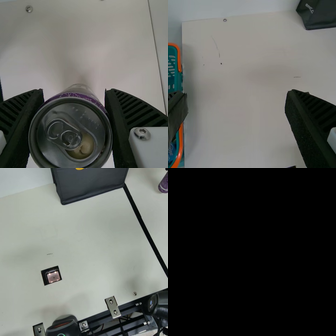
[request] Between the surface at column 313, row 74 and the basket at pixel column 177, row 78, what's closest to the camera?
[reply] the basket at pixel column 177, row 78
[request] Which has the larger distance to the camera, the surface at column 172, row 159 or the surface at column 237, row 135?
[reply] the surface at column 172, row 159
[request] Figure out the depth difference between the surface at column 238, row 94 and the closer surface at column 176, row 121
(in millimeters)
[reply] 325 mm
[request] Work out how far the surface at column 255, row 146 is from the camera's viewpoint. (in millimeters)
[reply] 362 mm
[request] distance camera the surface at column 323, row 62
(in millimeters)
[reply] 493 mm
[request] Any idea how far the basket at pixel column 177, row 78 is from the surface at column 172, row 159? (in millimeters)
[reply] 270 mm
